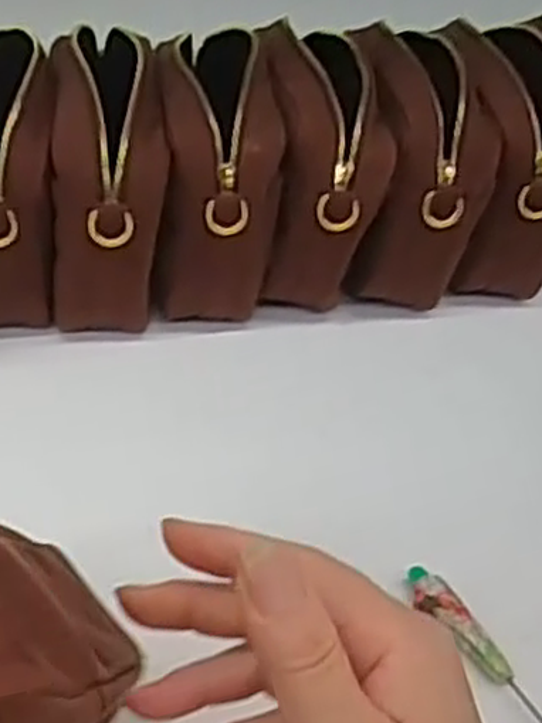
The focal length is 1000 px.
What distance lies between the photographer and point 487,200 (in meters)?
0.611

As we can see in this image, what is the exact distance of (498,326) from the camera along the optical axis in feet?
2.175

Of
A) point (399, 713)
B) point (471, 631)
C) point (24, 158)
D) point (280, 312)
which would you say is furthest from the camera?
point (280, 312)

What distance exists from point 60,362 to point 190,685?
1.105ft

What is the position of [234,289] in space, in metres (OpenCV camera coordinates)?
(-0.022, -0.042, 0.609)

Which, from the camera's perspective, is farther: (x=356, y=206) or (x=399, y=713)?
(x=356, y=206)

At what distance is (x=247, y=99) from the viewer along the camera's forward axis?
580 millimetres

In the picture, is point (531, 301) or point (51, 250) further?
point (531, 301)

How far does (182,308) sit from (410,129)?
0.170m

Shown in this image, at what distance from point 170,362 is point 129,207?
97mm

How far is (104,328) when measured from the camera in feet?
1.930

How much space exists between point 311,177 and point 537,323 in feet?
0.627

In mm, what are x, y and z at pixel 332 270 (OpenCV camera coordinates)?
(37, -54, 616)

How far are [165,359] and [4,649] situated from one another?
413 millimetres

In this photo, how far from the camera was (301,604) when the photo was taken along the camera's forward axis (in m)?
0.247

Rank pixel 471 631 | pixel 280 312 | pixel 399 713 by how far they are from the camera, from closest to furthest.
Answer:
pixel 399 713, pixel 471 631, pixel 280 312

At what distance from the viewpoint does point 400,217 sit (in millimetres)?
602

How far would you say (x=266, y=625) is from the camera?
0.804 feet

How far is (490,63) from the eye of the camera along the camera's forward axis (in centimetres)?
66.4

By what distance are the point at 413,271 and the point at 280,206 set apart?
96 mm

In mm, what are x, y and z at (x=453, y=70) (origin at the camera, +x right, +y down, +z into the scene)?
(109, -172, 623)

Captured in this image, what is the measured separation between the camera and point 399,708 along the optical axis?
24.3 centimetres

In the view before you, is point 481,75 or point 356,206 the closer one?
point 356,206
